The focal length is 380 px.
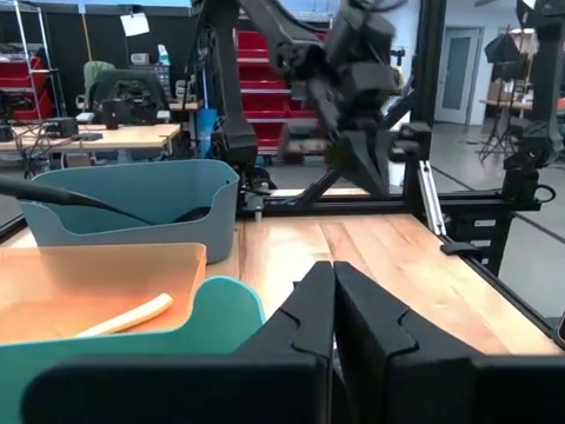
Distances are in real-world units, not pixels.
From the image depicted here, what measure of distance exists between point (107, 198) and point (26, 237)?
0.592 feet

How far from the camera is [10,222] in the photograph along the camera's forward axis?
68.2 cm

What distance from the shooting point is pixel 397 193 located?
0.826m

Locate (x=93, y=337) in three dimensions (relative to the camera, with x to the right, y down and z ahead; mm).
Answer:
(-138, 92, 282)

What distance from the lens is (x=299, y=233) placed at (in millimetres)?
684

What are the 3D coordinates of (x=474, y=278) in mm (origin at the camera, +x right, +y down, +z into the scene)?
(272, 94, 523)

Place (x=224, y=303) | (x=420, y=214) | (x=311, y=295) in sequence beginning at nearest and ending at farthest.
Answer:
(x=311, y=295), (x=224, y=303), (x=420, y=214)

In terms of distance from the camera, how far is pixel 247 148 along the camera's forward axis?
700mm

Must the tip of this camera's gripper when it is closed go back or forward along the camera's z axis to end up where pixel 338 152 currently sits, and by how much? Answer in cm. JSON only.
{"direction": "forward", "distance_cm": 31.2}

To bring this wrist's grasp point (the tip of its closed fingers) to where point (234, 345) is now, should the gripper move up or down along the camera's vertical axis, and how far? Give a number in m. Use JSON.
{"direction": "down", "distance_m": 0.077}

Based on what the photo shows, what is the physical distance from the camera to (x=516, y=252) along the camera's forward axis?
102.78 inches

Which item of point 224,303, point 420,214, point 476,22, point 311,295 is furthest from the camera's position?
point 476,22

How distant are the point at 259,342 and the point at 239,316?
0.698ft

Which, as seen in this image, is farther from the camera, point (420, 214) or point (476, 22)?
point (476, 22)

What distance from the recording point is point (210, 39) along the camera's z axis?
0.660m

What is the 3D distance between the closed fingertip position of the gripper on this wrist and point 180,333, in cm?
21.3

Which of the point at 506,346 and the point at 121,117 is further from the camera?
the point at 121,117

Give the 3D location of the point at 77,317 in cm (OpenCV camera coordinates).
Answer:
(-23.4, 12.0, 44.2)

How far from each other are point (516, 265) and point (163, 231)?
8.454 feet

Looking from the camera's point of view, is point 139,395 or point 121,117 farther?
point 121,117

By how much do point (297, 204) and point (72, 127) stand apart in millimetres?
1910

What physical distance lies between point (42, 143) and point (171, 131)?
2.318 ft

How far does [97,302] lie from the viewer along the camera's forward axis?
471mm

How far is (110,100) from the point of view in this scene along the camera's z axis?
2589 mm

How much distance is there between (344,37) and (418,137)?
0.146m

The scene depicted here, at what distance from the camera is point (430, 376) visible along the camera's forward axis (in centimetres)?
4.3

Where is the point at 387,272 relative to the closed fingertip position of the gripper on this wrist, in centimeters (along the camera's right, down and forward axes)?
(13.7, 6.7, 43.3)
